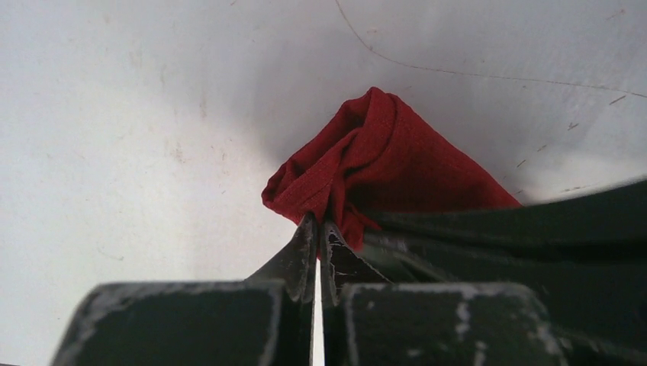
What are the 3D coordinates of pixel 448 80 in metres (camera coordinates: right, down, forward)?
(0.054, -0.045, 0.142)

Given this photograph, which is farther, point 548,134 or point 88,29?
point 548,134

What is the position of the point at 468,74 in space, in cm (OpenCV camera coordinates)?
(6.2, -4.8, 14.1)

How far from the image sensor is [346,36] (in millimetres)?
134

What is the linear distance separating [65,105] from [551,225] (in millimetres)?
201

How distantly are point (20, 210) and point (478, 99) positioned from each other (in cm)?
25.3

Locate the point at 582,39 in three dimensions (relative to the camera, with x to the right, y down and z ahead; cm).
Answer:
(10.5, -5.9, 13.2)

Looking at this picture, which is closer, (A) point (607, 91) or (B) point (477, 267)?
(B) point (477, 267)

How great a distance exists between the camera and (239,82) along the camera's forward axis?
0.14 metres

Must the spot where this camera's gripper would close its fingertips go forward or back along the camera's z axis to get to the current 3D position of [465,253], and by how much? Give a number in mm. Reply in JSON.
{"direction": "back", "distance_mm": 42}

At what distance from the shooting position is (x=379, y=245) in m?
0.13

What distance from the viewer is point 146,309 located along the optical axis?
33mm

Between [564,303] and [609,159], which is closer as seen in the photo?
[564,303]

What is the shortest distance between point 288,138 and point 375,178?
0.155ft

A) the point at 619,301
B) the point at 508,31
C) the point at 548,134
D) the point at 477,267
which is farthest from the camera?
the point at 548,134

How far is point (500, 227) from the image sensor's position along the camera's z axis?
103mm

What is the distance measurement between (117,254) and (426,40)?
0.21 metres

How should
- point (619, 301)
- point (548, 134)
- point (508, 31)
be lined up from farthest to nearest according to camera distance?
point (548, 134) > point (508, 31) > point (619, 301)

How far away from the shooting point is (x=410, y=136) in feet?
0.44

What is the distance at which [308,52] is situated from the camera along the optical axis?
0.451 feet

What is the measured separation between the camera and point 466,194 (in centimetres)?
14.9

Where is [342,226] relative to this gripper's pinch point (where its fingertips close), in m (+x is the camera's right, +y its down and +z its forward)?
(0.009, 0.000, -0.012)

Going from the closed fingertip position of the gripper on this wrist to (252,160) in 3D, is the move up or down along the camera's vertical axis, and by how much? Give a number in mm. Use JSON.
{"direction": "up", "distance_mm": 30}

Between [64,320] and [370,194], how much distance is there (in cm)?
25.5

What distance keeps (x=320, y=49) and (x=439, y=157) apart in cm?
6.9

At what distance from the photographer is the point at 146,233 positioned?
194 mm

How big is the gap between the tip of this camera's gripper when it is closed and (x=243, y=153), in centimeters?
5.3
